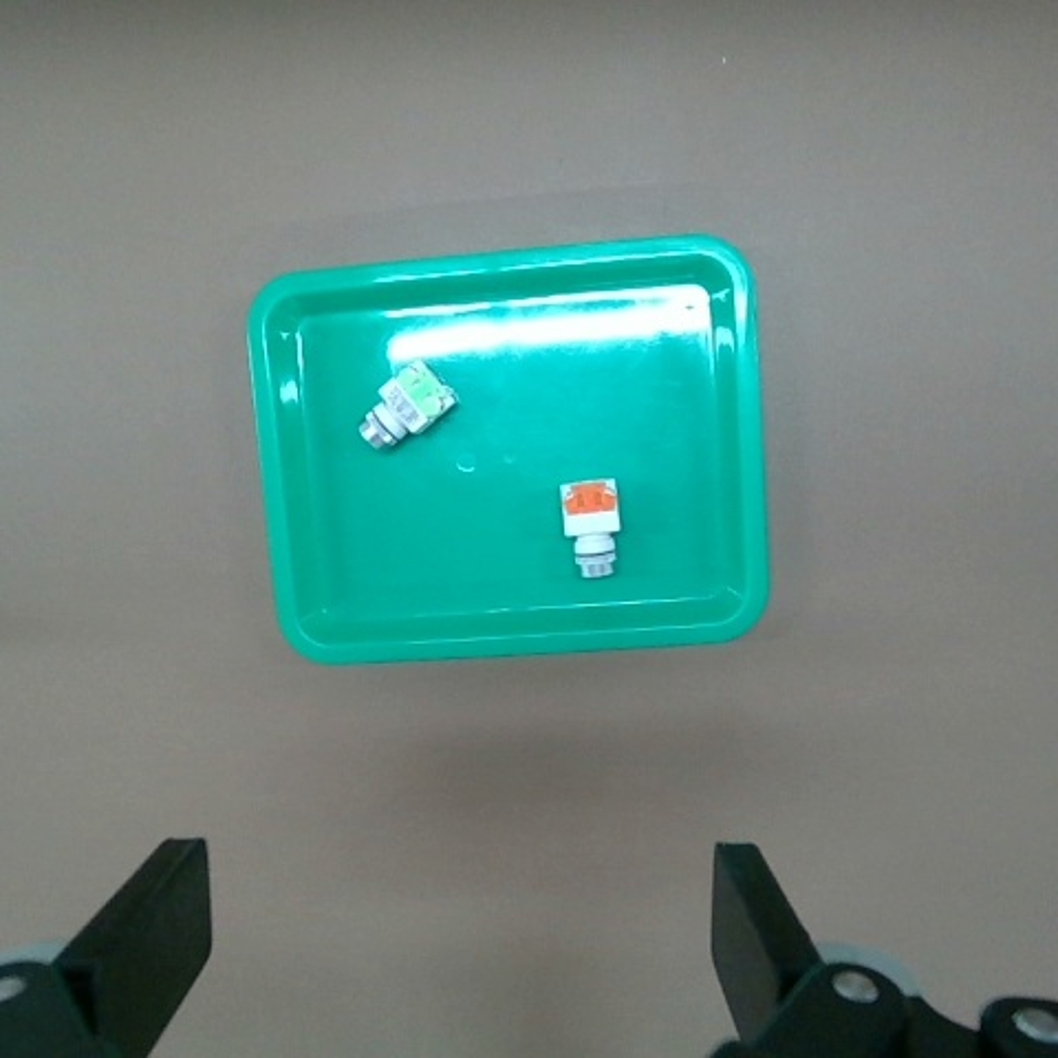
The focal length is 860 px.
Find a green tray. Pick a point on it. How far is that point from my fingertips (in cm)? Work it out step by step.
Where the fingertips would meet: at (464, 861), depth ≈ 16.4 cm
Green tray: at (596, 362), depth ≈ 57.7 cm
Ahead = object depth - fingertip depth = 57.7 - 16.4 = 41.3 cm
Right of the fingertips ≈ 6.3 cm
Down from the fingertips ≈ -18.1 cm
Total distance = √(ahead² + right² + down²) = √(41.3² + 6.3² + (-18.1)²) = 45.5 cm
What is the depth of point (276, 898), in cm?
63.7
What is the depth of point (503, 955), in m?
0.628
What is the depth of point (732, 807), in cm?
60.3
